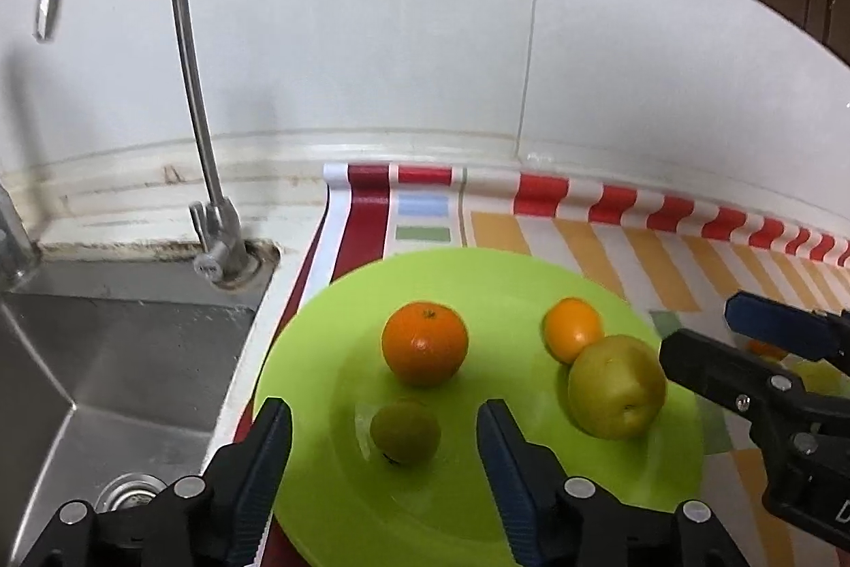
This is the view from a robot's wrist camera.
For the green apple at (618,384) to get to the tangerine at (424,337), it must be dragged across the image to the left.
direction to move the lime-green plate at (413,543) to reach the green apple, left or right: right
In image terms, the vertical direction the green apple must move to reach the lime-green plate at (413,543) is down.
